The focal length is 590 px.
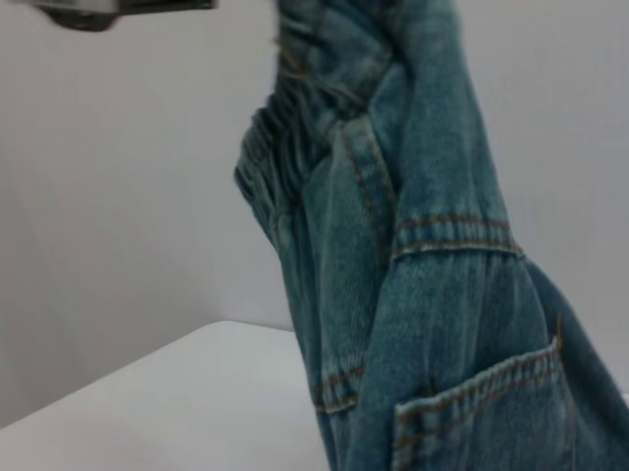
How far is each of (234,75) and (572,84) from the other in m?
0.348

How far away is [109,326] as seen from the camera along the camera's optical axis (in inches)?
35.81

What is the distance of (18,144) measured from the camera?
35.16 inches

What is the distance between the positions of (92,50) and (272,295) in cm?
37.6

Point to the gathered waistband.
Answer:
(284, 147)

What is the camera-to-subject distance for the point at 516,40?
41.6 cm

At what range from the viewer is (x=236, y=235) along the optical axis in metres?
0.698

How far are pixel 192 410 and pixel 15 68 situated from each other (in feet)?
1.901

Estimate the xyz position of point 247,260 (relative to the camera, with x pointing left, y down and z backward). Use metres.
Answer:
(0.087, 0.028, -0.701)

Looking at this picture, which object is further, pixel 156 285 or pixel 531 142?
pixel 156 285

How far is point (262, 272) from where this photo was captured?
2.272 feet

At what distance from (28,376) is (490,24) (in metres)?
1.037

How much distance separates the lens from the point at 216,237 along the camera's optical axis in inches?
28.26

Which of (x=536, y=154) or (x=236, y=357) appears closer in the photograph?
(x=536, y=154)

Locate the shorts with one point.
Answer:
(413, 274)

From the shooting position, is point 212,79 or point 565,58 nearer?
point 565,58

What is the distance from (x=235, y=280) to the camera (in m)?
0.723

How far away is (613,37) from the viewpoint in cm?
38.2

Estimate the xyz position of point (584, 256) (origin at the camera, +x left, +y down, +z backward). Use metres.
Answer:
(-0.192, 0.014, -0.439)
